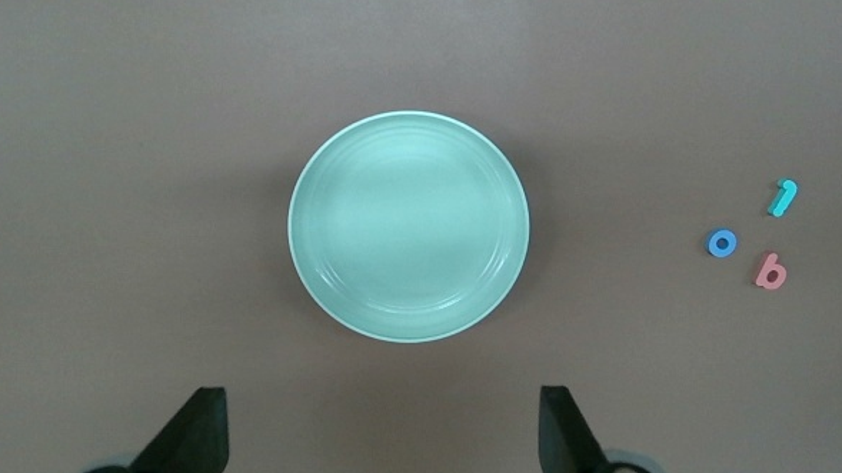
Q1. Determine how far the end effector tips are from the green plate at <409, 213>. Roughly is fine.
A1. 312 mm.

